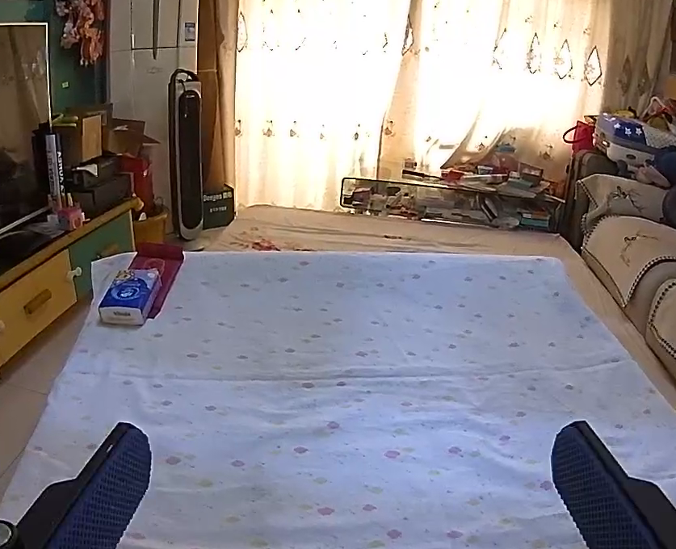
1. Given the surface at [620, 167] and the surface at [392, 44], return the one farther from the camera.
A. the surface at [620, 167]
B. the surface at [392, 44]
B
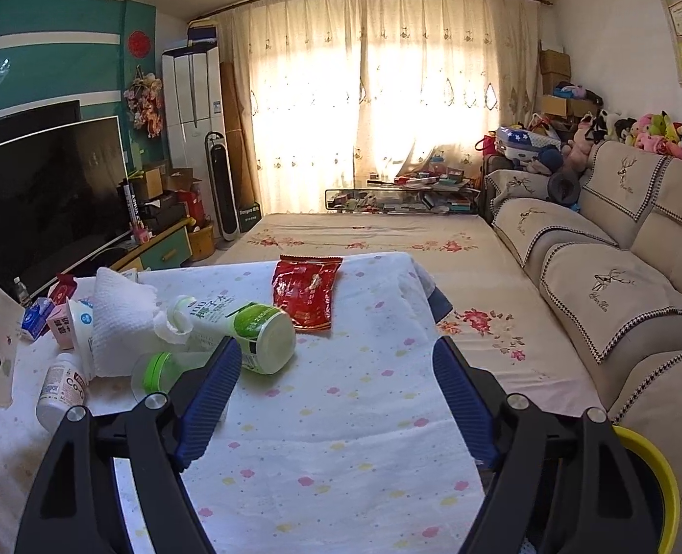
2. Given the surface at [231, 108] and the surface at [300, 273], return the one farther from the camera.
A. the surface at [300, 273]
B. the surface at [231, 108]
B
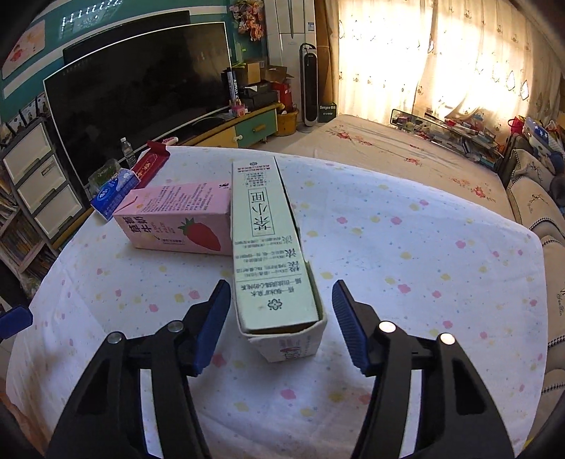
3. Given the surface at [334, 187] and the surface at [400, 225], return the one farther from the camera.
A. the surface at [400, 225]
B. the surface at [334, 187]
B
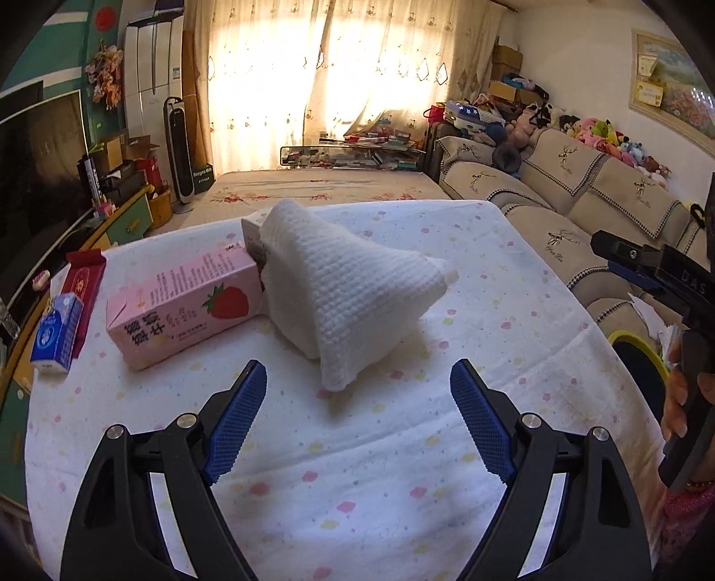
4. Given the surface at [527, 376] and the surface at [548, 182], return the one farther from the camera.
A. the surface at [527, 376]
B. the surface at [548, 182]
B
